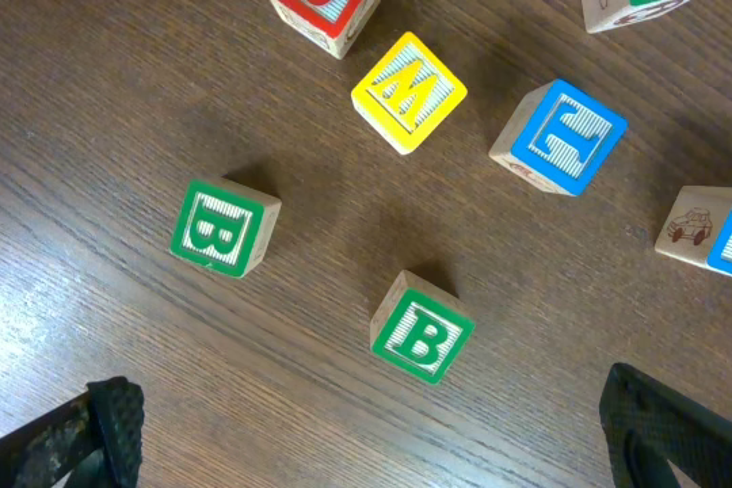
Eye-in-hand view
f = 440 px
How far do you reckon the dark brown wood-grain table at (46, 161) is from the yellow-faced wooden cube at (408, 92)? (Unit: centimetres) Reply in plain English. About 16.2 cm.
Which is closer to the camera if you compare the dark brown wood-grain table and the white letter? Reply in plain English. The white letter.
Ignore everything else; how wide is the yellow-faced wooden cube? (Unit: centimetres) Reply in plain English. Close to 3.2 cm.
